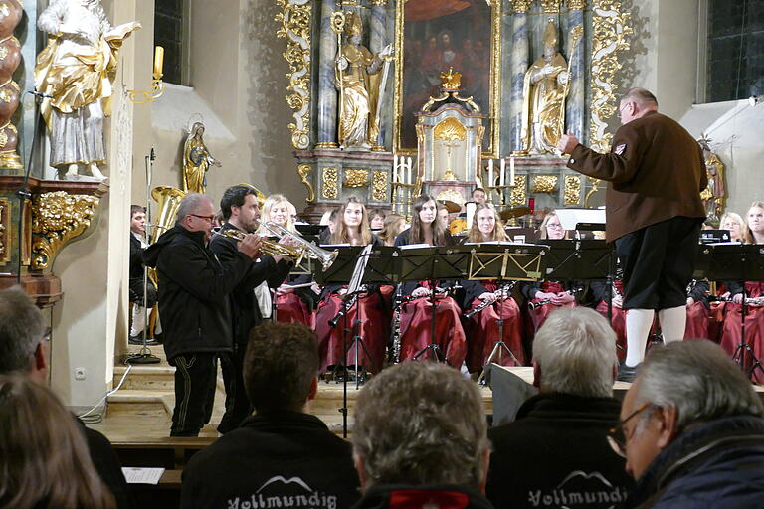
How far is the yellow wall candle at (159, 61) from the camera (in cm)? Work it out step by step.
Edges: (159, 45), (157, 77)
Real size ~ 28.3 cm
Apparent size = sqrt((159 - 157)**2 + (77 - 45)**2) = 32 px
Focal length ~ 990 px
Depth = focal length * real size / apparent size = 990 * 28.3 / 32 = 875.5 cm
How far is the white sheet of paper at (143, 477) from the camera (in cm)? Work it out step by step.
Edges: (121, 470), (165, 470)
Real size ~ 15.6 cm
Apparent size = 165 - 121 = 44 px
Depth = focal length * real size / apparent size = 990 * 15.6 / 44 = 351.0 cm
